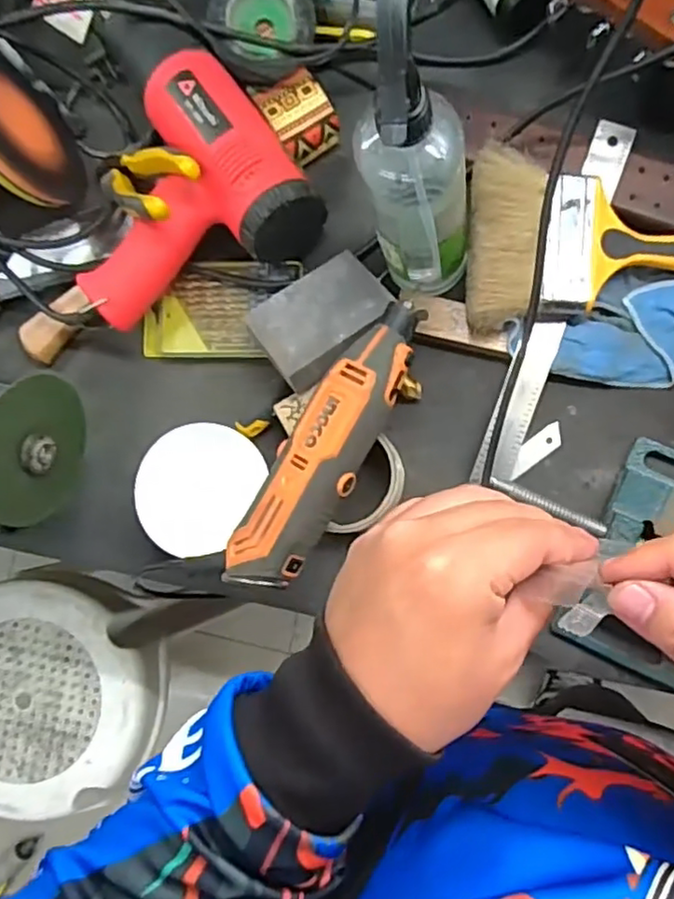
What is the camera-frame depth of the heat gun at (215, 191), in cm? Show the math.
Edge pixels: (75, 282), (278, 138)
Physical span parallel to the image plane ≈ 19.1 cm
Span in pixels = sqrt((278 - 75)^2 + (282 - 138)^2) = 249 px
Focal length ≈ 640 px
Distance from the camera = focal length * physical span / span in pixels = 640 * 19.1 / 249 = 49.1 cm
